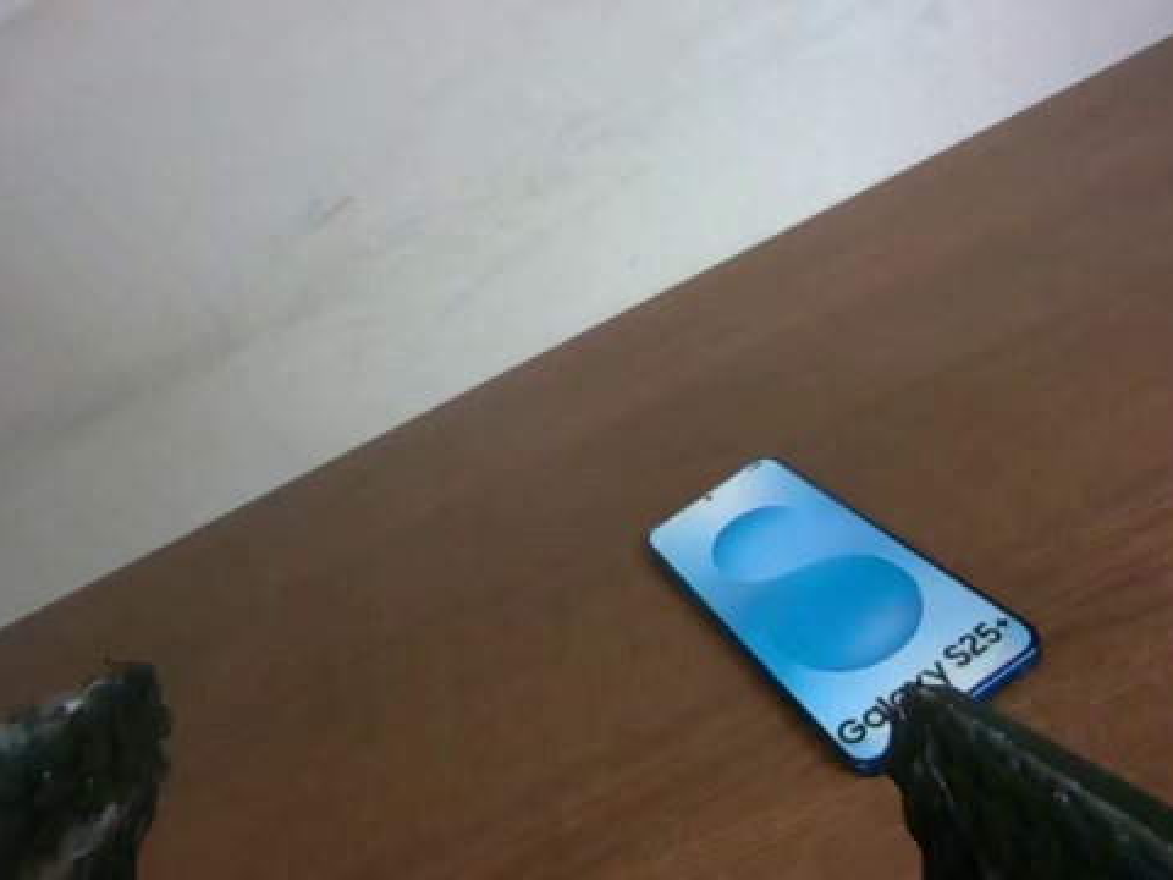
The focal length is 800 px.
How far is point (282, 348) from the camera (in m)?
0.601
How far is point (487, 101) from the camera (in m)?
0.546
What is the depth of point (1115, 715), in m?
0.231
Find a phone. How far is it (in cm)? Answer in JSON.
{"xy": [854, 619], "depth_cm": 28.9}
